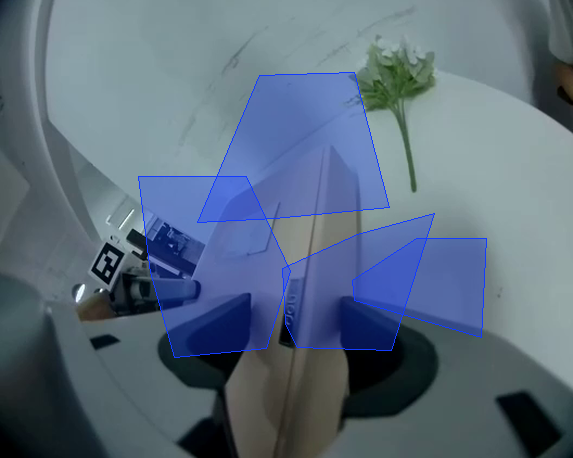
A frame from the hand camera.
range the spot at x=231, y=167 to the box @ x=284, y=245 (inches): 22
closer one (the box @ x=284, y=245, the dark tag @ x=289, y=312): dark tag
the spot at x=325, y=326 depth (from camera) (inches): 3
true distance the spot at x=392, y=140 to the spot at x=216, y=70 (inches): 18
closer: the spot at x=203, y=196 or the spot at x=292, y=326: spot at x=292, y=326
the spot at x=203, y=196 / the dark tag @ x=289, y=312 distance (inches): 30
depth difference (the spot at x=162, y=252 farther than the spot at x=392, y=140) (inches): 67
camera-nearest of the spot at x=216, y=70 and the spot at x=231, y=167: spot at x=216, y=70
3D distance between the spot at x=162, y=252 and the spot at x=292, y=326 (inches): 97
